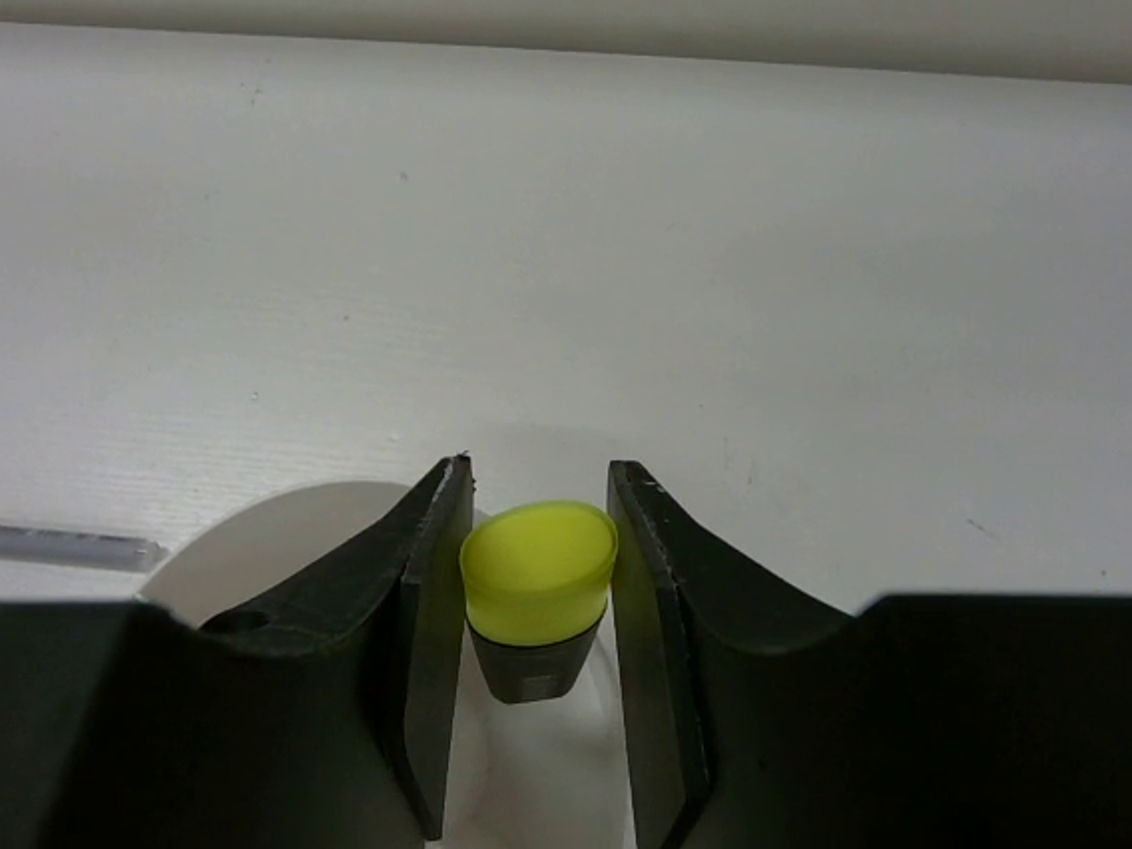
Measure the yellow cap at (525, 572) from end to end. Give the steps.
Real size ≈ 2.3 cm
Opposite edges: (463, 572), (610, 572)
Size in pixels = 610 − 463 = 147 px
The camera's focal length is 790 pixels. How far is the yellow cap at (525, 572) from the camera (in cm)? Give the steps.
Depth = focal length × real size ÷ size in pixels = 790 × 2.3 ÷ 147 = 12.4 cm
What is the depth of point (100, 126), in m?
0.414
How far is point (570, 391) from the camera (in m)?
0.338
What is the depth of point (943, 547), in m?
0.303
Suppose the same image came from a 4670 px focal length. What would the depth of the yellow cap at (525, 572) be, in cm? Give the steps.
Depth = focal length × real size ÷ size in pixels = 4670 × 2.3 ÷ 147 = 73.1 cm
